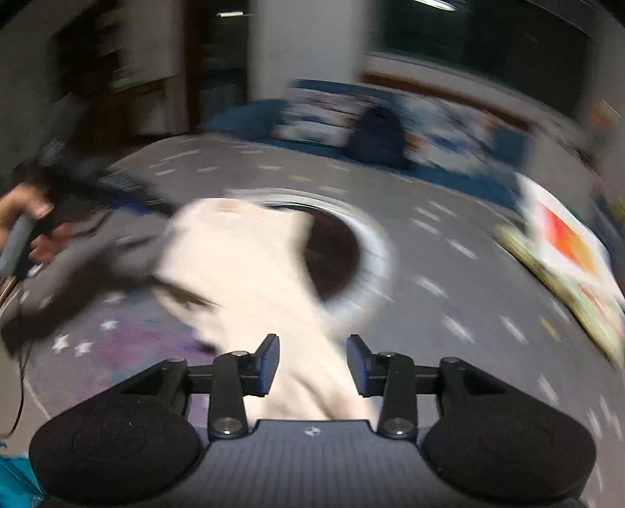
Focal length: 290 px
> what depth is the surface at (506, 80) at
approx. 5.5 feet
> how far away is the surface at (520, 337) from the camera in this shot
approx. 0.9 feet
> Does the surface at (295, 129) appear closer to the camera than the surface at (474, 229) in this picture?
no
> How far is the surface at (180, 109) away from the surface at (520, 337)?
approx. 9.8 feet
> For the log: distance between the surface at (318, 121) and the surface at (463, 326)?
approx. 5.5 feet
> Given 7 feet, is the surface at (318, 121) nearer the camera than that?
yes
> Given the surface at (180, 109) and the surface at (463, 326), return the one closer to the camera.
the surface at (463, 326)
> distance from the surface at (295, 129) to the surface at (506, 80)?
approx. 6.4 feet
